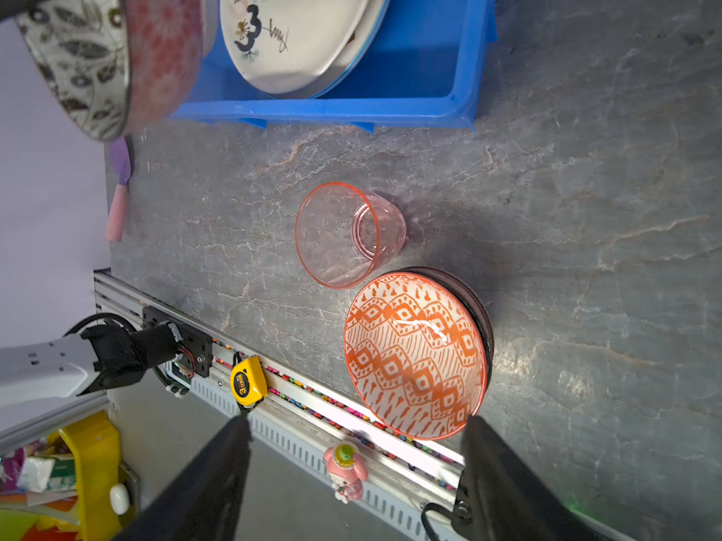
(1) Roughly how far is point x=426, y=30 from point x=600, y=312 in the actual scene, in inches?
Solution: 10.7
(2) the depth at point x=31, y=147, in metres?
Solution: 0.553
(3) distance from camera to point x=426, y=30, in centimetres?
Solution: 27.3
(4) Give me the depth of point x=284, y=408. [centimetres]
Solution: 44.7
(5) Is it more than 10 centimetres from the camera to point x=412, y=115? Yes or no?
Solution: Yes
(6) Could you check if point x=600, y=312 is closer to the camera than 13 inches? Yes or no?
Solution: Yes
